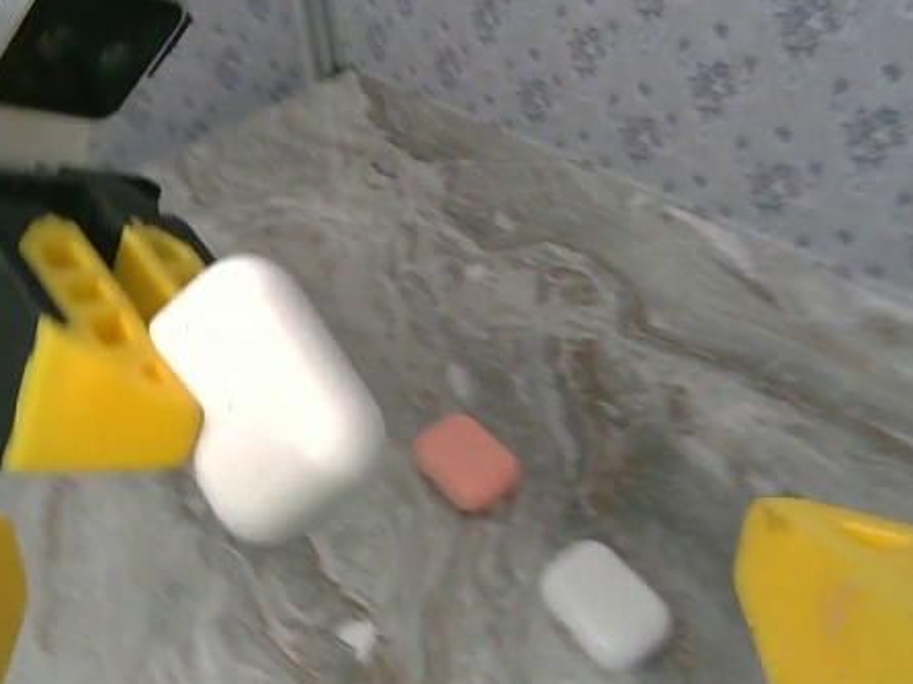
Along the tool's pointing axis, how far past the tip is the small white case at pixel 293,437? 57 mm
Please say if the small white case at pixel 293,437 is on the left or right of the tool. left
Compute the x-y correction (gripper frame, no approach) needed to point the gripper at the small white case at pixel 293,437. 17 mm left, then 32 mm down
